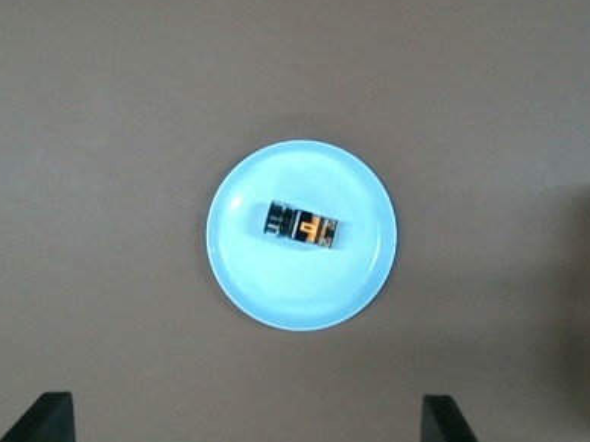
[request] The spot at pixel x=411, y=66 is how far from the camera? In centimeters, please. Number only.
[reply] 60.0
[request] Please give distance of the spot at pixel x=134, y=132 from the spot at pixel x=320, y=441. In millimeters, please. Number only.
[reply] 360
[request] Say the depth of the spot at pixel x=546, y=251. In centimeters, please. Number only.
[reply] 60.6
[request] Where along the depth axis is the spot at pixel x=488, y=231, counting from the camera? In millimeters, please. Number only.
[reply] 604
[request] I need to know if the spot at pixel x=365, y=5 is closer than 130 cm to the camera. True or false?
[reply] true
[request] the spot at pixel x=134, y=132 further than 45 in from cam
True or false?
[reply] false
